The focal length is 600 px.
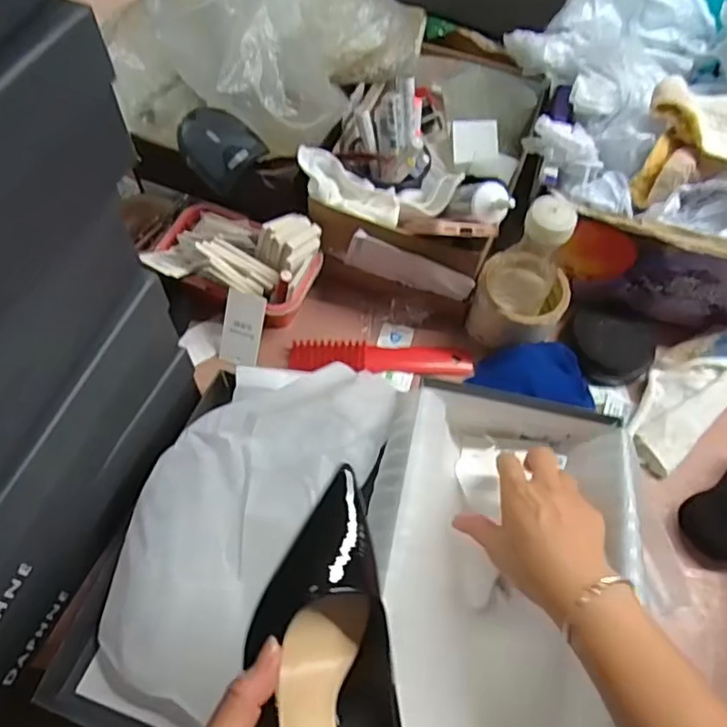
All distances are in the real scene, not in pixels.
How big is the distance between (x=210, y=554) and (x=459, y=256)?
1.158 ft

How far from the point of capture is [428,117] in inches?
28.03

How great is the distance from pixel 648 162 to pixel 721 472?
12.30 inches

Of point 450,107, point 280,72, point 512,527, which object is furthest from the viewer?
point 450,107

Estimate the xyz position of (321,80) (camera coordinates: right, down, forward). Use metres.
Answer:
(-0.045, -0.298, 0.634)

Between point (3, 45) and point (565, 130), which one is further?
point (565, 130)

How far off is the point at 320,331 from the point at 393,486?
0.31m

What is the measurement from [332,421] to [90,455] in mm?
185

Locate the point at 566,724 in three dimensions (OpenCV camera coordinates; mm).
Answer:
(151, 270, 449)

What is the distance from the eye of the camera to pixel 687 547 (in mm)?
564

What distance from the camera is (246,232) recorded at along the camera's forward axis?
0.64 metres

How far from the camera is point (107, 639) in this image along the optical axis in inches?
18.70

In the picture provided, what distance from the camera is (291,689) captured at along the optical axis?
0.33m

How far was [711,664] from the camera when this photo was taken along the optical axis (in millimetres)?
508

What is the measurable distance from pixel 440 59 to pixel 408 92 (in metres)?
0.17

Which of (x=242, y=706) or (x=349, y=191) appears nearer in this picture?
(x=242, y=706)

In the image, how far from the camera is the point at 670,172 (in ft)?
1.82

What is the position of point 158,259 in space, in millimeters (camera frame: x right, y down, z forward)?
(-207, -105, 607)

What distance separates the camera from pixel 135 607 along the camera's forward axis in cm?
46.5

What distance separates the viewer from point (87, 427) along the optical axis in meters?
0.42

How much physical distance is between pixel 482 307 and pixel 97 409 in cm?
36.3

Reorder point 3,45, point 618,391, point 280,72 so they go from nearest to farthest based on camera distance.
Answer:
1. point 3,45
2. point 280,72
3. point 618,391

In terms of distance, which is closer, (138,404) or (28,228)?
(28,228)
